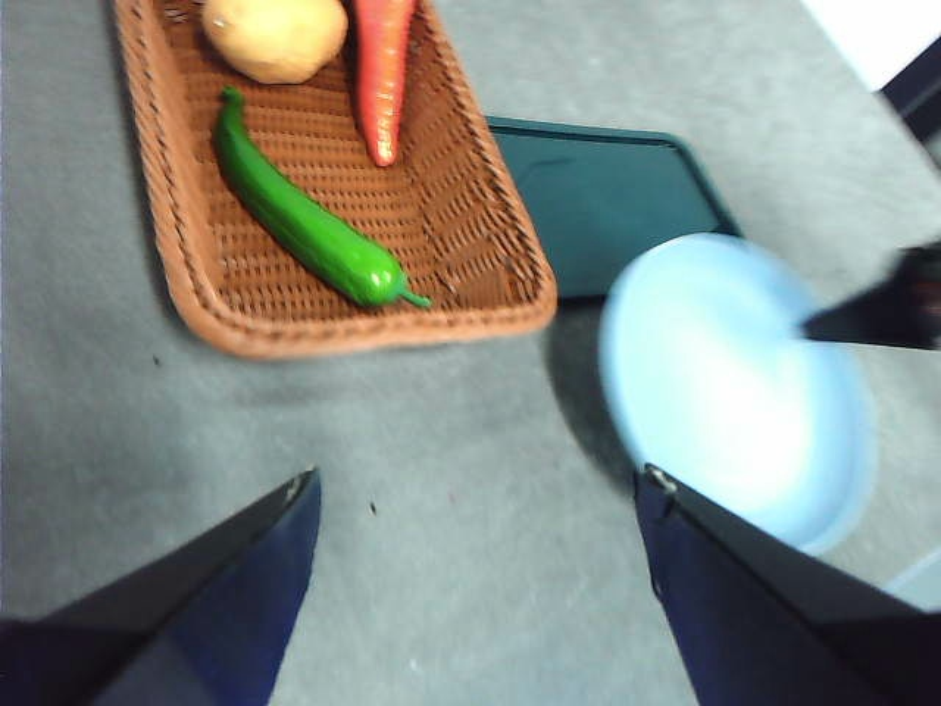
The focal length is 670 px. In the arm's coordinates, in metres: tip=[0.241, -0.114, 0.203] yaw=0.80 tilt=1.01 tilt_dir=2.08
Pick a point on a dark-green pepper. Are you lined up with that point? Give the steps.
Dark-green pepper: pixel (302, 225)
Spot straight below the gripper: (286, 656)
Error right in the picture ≈ -0.032 m (measured in the arm's xy plane; from this camera angle, the point appears right of the landing spot)
Error up in the picture ≈ 0.192 m
Picture right, in the arm's axes = (cos(yaw), sin(yaw)) = (cos(0.80), sin(0.80)) = (0.697, 0.717)
Picture up, in the arm's axes = (-sin(yaw), cos(yaw)) = (-0.717, 0.697)
Move = error right × picture right + error up × picture up = -0.032 × (0.697, 0.717) + 0.192 × (-0.717, 0.697) = (-0.160, 0.111) m
Goal = tip + move = (0.241, -0.114) + (-0.160, 0.111) = (0.081, -0.003) m
Length of the move = √((-0.160)² + 0.111²) = 0.195 m
Lined up (within 0.02 m)? 0.195 ≥ 0.02, so no
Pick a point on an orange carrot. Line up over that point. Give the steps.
Orange carrot: pixel (383, 72)
Spot straight below the gripper: (286, 656)
Error right in the picture ≈ -0.003 m
Error up in the picture ≈ 0.322 m
Picture right, in the arm's axes = (cos(yaw), sin(yaw)) = (cos(0.80), sin(0.80)) = (0.697, 0.717)
Picture up, in the arm's axes = (-sin(yaw), cos(yaw)) = (-0.717, 0.697)
Move = error right × picture right + error up × picture up = -0.003 × (0.697, 0.717) + 0.322 × (-0.717, 0.697) = (-0.233, 0.222) m
Goal = tip + move = (0.241, -0.114) + (-0.233, 0.222) = (0.008, 0.108) m
Length of the move = √((-0.233)² + 0.222²) = 0.322 m
Already lined up (within 0.02 m)? 0.322 ≥ 0.02, so no
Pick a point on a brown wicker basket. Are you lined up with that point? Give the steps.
Brown wicker basket: pixel (485, 243)
Spot straight below the gripper: (286, 656)
Error right in the picture ≈ 0.070 m
Error up in the picture ≈ 0.217 m
Picture right, in the arm's axes = (cos(yaw), sin(yaw)) = (cos(0.80), sin(0.80)) = (0.697, 0.717)
Picture up, in the arm's axes = (-sin(yaw), cos(yaw)) = (-0.717, 0.697)
Move = error right × picture right + error up × picture up = 0.070 × (0.697, 0.717) + 0.217 × (-0.717, 0.697) = (-0.107, 0.201) m
Goal = tip + move = (0.241, -0.114) + (-0.107, 0.201) = (0.134, 0.087) m
Length of the move = √((-0.107)² + 0.201²) = 0.228 m
Lined up (within 0.02 m)? 0.228 ≥ 0.02, so no
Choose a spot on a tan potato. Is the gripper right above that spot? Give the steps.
Tan potato: pixel (274, 36)
Spot straight below the gripper: (286, 656)
Error right in the picture ≈ -0.067 m
Error up in the picture ≈ 0.300 m
Picture right, in the arm's axes = (cos(yaw), sin(yaw)) = (cos(0.80), sin(0.80)) = (0.697, 0.717)
Picture up, in the arm's axes = (-sin(yaw), cos(yaw)) = (-0.717, 0.697)
Move = error right × picture right + error up × picture up = -0.067 × (0.697, 0.717) + 0.300 × (-0.717, 0.697) = (-0.262, 0.161) m
Goal = tip + move = (0.241, -0.114) + (-0.262, 0.161) = (-0.021, 0.047) m
Length of the move = √((-0.262)² + 0.161²) = 0.308 m
Lined up (within 0.02 m)? 0.308 ≥ 0.02, so no
